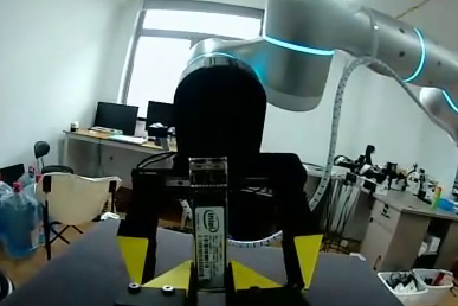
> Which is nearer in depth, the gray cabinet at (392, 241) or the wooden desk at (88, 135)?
The gray cabinet
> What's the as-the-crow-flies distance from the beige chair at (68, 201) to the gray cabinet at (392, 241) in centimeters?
About 214.4 centimetres
